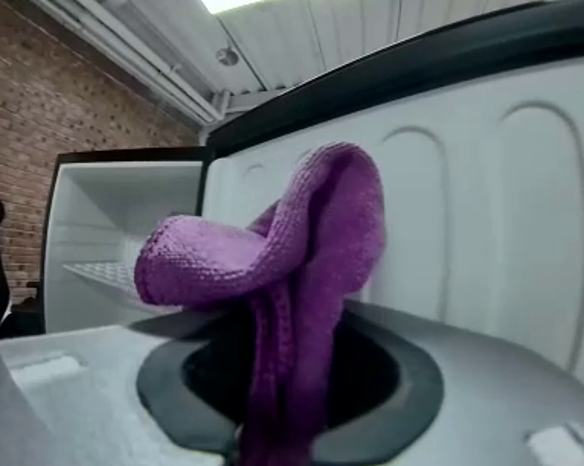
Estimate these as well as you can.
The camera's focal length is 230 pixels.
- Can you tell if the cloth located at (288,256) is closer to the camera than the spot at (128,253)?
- Yep.
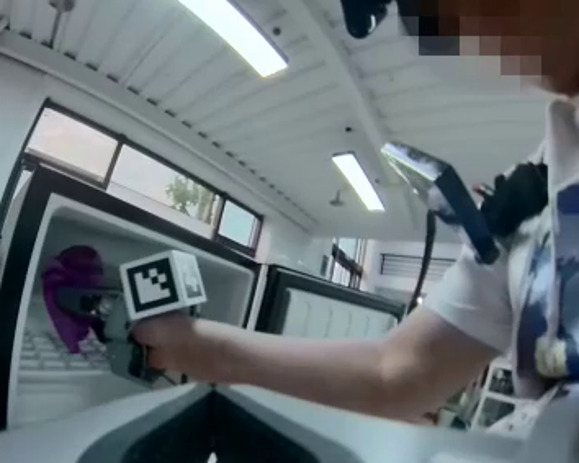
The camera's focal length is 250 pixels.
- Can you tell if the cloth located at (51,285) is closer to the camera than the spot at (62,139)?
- Yep.
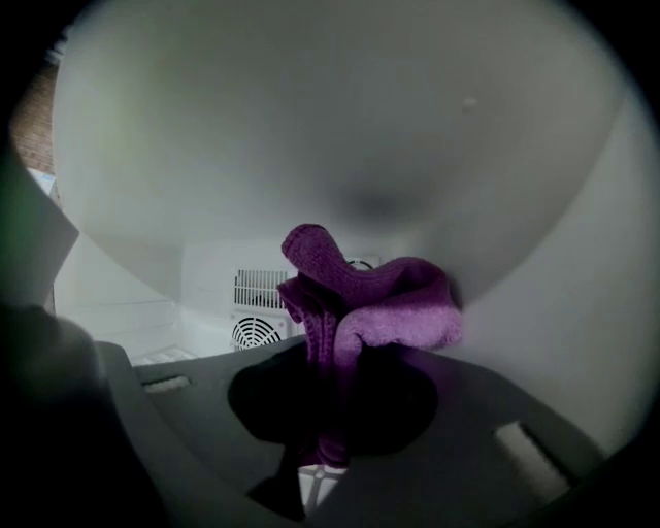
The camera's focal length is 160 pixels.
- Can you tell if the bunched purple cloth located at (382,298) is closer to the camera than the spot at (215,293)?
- Yep.
